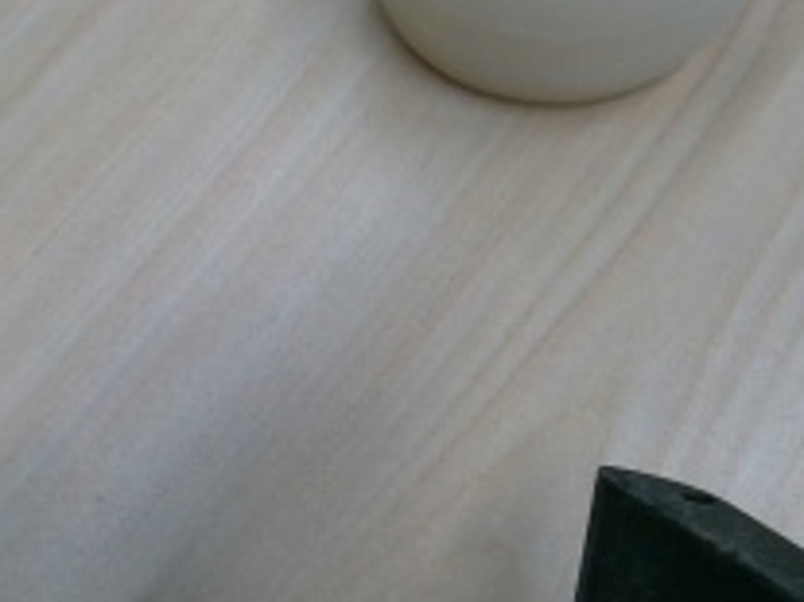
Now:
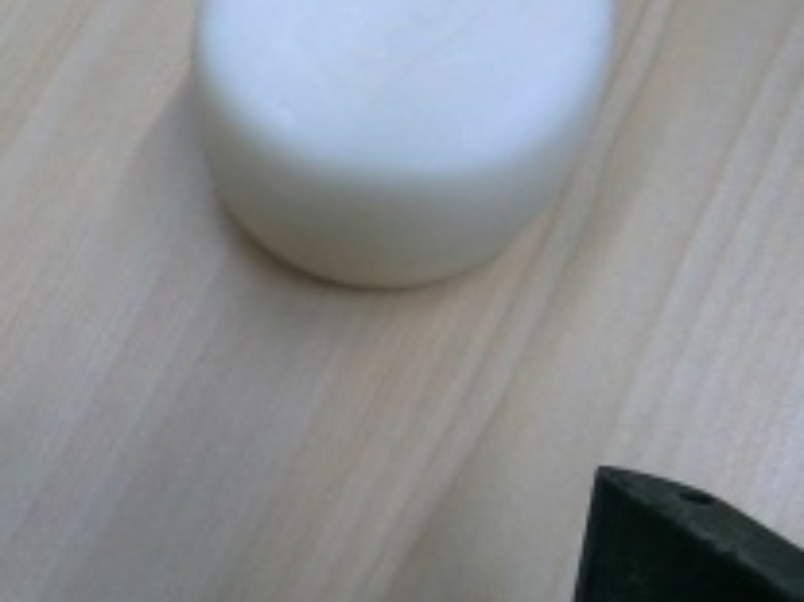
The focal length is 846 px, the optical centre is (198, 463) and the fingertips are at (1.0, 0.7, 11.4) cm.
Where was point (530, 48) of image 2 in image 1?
out of view
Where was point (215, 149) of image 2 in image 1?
out of view
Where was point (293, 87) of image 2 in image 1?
out of view
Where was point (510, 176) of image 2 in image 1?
out of view
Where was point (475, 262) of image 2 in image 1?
[636, 83]
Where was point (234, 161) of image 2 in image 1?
out of view
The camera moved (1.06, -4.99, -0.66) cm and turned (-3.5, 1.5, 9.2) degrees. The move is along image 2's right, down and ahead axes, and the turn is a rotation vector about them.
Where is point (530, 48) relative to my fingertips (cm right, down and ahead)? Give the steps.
Same point in image 1: out of view, so can't triangulate
Depth ~ 12.2 cm
Right of the camera = (x - centre x) * depth / focal length = (530 - 198) * 12.2 / 846 = 4.8 cm
Down from the camera = (y - centre y) * depth / focal length = (48 - 463) * 12.2 / 846 = -6.0 cm
Offset = (right, down, depth) - fingertips = (4.8, -6.0, 12.2) - (1.0, 0.7, 11.4) = (3.8, -6.7, 0.8) cm
Between the fingers? no
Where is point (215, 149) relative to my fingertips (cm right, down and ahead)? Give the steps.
Same point in image 1: out of view, so can't triangulate
Depth ~ 13.9 cm
Right of the camera = (x - centre x) * depth / focal length = (215 - 198) * 13.9 / 846 = 0.3 cm
Down from the camera = (y - centre y) * depth / focal length = (149 - 463) * 13.9 / 846 = -5.2 cm
Offset = (right, down, depth) - fingertips = (0.3, -5.2, 13.9) - (1.0, 0.7, 11.4) = (-0.7, -5.9, 2.5) cm
Between the fingers? no
